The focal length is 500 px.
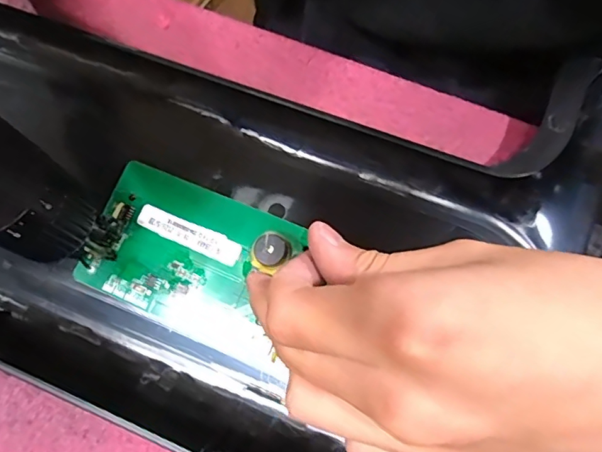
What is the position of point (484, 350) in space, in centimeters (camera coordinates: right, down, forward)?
(4.5, 3.1, 12.3)

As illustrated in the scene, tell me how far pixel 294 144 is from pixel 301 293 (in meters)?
0.100

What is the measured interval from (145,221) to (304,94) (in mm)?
96

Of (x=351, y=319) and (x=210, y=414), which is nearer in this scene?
(x=351, y=319)

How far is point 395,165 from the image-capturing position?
225mm

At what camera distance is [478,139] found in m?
0.229

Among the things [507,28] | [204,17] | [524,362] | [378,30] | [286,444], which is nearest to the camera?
[524,362]

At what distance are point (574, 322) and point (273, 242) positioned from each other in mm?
118

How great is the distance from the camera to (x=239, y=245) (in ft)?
0.716

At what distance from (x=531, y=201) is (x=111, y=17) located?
0.225 meters

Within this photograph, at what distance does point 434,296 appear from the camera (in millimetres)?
126

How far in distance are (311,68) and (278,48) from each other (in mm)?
20

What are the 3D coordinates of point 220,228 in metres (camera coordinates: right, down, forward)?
(-0.036, 0.001, 0.221)

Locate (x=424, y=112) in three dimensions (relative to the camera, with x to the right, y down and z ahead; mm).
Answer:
(58, -53, 234)

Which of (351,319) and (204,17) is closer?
(351,319)

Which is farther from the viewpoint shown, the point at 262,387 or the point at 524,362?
the point at 262,387

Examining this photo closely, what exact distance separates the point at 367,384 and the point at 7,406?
0.176 m

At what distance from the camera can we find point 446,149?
0.754 ft

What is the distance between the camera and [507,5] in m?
0.289

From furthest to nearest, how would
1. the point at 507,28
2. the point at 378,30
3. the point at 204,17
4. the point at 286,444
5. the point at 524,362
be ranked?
1. the point at 378,30
2. the point at 507,28
3. the point at 204,17
4. the point at 286,444
5. the point at 524,362

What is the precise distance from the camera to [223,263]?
0.713 feet

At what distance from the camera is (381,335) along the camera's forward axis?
126 mm

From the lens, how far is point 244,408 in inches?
8.22
